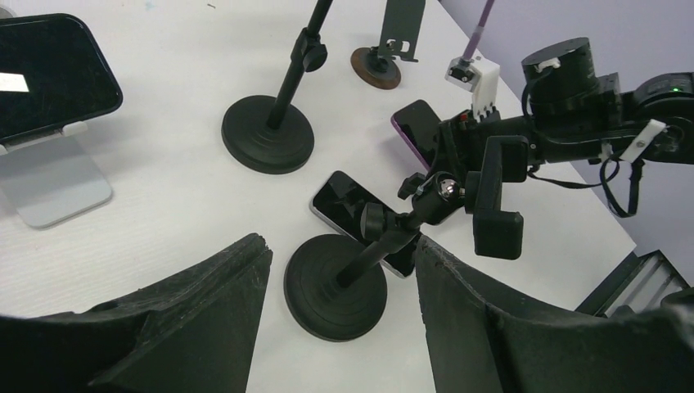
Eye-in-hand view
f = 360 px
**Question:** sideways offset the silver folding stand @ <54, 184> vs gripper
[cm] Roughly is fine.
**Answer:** left: 26 centimeters

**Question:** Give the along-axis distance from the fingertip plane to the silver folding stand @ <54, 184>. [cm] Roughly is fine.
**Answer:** roughly 12 centimeters

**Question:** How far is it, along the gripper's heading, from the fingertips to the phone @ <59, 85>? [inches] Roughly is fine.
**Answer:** roughly 6 inches

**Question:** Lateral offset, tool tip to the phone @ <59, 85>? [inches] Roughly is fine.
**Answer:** left: 8 inches

